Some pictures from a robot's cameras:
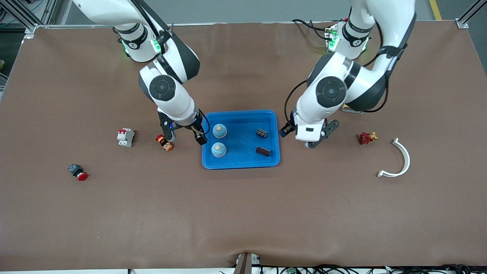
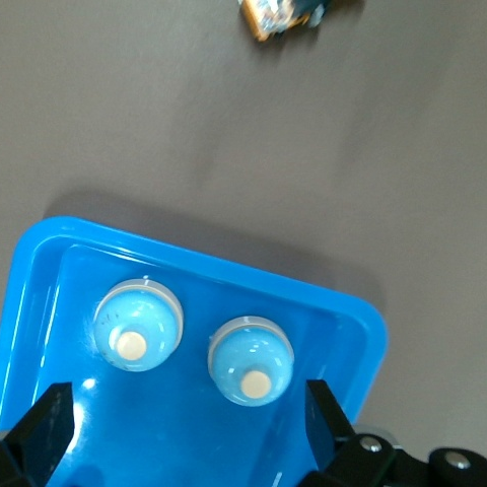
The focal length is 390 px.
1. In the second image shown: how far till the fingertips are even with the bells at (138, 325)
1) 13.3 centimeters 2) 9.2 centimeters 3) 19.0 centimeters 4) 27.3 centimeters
2
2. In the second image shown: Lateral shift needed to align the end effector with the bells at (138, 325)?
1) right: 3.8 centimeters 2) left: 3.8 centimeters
2
